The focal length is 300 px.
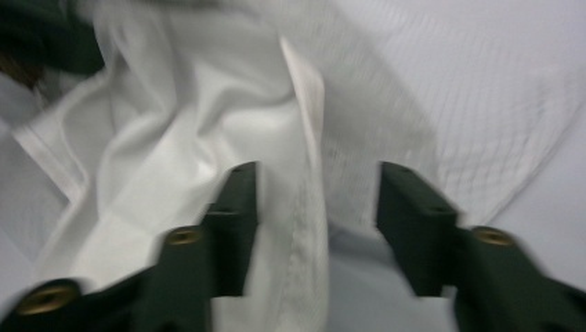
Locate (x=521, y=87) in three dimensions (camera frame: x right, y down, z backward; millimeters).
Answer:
(149, -50, -193)

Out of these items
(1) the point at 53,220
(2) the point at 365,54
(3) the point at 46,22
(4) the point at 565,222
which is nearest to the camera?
(3) the point at 46,22

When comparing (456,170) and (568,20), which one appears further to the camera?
(568,20)

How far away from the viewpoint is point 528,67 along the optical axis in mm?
204

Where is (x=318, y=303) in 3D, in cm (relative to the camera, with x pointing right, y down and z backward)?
(0.9, 4.9, -10.7)

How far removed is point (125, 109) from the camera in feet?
0.663

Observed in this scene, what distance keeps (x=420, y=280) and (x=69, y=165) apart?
0.660 feet

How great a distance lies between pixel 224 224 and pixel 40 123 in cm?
21.0

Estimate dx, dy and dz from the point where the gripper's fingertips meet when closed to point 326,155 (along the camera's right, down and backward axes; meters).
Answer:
(0.011, -0.012, -0.060)

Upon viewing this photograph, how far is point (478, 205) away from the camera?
0.148 metres

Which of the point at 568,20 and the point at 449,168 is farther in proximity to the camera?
the point at 568,20

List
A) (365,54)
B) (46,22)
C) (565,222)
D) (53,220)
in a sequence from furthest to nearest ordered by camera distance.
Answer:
(365,54), (53,220), (565,222), (46,22)

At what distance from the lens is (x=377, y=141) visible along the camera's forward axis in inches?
6.87

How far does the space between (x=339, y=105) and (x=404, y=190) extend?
0.387ft

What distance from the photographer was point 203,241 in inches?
2.54

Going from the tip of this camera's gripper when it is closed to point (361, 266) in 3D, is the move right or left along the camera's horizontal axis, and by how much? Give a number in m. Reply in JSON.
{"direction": "right", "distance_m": 0.022}

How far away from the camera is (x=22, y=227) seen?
164mm

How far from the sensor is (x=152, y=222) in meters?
0.152

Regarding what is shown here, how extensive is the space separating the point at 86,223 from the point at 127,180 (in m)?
0.030

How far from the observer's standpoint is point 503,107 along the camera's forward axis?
18.6cm

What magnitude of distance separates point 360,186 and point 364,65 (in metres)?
0.102

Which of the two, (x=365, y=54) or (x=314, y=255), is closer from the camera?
(x=314, y=255)

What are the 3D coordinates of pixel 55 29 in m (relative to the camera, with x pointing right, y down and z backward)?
(-0.088, -0.051, -0.111)

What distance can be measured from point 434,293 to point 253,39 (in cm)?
17.3

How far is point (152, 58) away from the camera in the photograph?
7.76 inches

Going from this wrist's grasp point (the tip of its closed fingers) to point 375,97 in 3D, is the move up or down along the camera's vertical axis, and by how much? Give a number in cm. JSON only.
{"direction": "up", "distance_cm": 5.0}

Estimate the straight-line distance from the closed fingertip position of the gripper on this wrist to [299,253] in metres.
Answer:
0.032
